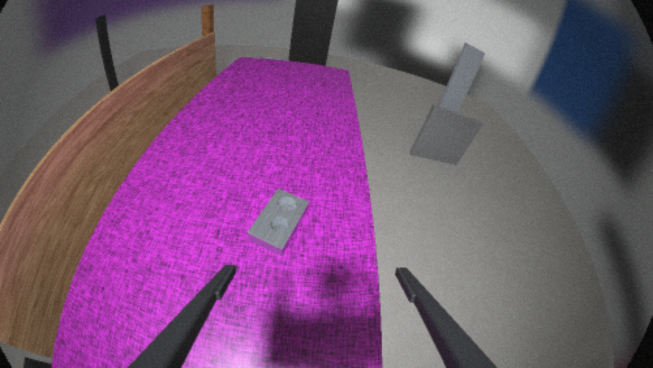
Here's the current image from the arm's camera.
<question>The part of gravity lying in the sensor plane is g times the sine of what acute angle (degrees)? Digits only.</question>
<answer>43</answer>
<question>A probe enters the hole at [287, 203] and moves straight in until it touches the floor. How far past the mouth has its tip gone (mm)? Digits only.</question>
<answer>20</answer>
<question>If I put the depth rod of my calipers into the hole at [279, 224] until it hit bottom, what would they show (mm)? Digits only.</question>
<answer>24</answer>
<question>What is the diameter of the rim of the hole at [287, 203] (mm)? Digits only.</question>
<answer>30</answer>
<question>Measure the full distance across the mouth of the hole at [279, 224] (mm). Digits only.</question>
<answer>29</answer>
